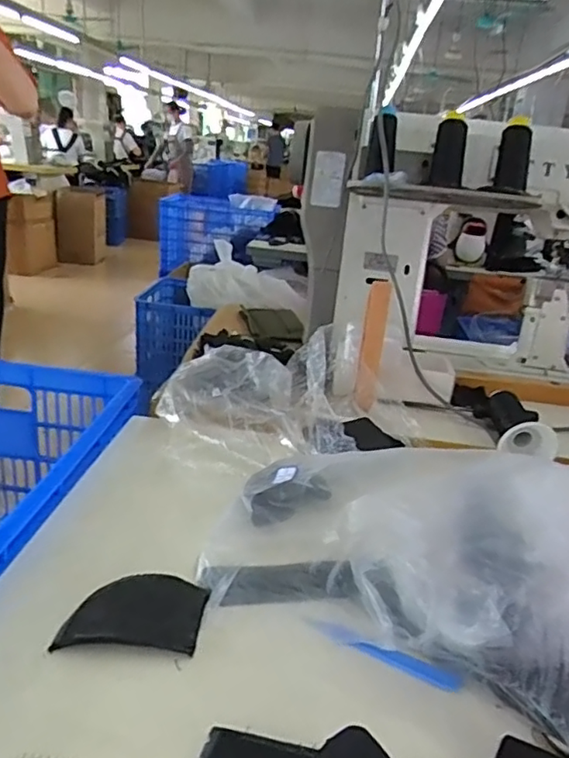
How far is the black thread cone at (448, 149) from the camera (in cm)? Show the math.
Opposite edges: (453, 111), (444, 187)
Real size ≈ 11.9 cm
Apparent size = √((453 − 444)² + (187 − 111)²) = 77 px
Focal length ≈ 590 px
Depth = focal length × real size ÷ apparent size = 590 × 11.9 ÷ 77 = 91.2 cm
